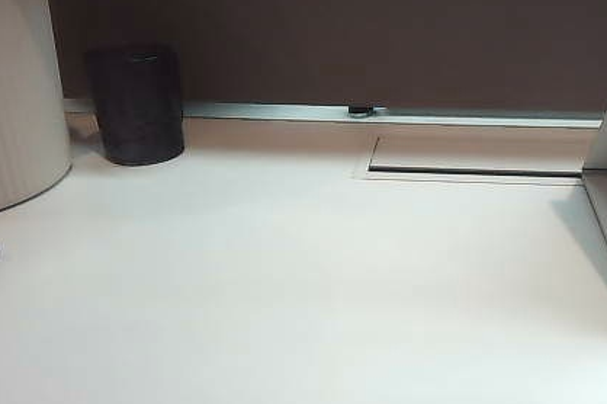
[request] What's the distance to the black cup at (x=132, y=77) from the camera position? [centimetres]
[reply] About 60.1cm.
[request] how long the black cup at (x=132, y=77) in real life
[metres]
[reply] Looks like 0.111m.
